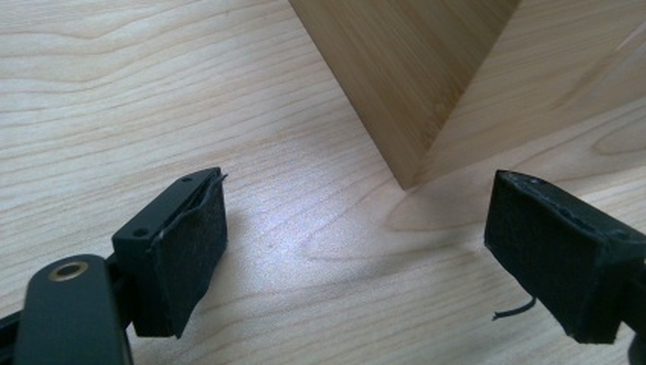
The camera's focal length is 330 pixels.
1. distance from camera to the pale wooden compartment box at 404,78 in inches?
Depth: 3.5in.
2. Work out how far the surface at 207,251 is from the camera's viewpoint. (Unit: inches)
That's 3.1in.
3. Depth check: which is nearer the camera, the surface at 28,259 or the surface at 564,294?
Closer: the surface at 564,294
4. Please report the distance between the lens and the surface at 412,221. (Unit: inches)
Approximately 4.2in.
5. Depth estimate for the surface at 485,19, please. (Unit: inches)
Roughly 2.3in.
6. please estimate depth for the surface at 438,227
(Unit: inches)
The surface at 438,227 sits about 4.2in away.
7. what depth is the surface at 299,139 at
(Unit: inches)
About 4.7in.
